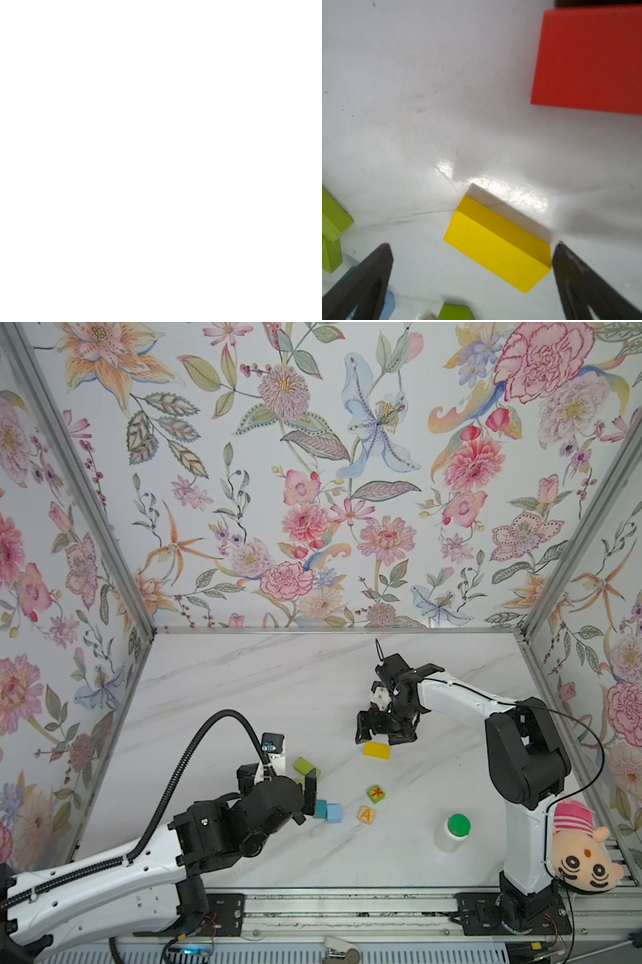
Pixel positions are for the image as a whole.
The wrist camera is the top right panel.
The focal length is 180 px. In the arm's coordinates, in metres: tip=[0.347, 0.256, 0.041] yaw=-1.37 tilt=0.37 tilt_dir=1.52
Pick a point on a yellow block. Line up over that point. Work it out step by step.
Yellow block: pixel (498, 243)
Spot straight below the gripper: (477, 232)
Error right in the image ≈ 0.013 m
Error up in the image ≈ -0.004 m
Image right, in the arm's axes = (cos(yaw), sin(yaw)) = (cos(-1.37), sin(-1.37)) = (0.199, -0.980)
Image up, in the arm's axes = (-sin(yaw), cos(yaw)) = (0.980, 0.199)
Move = error right × image right + error up × image up = 0.013 × (0.199, -0.980) + (-0.004) × (0.980, 0.199) = (-0.001, -0.014) m
New position = tip + move = (0.347, 0.256) + (-0.001, -0.014) = (0.346, 0.242) m
Length of the move = √((-0.001)² + (-0.014)²) = 0.014 m
Lined up before the move (within 0.02 m)? 0.014 < 0.02, so yes
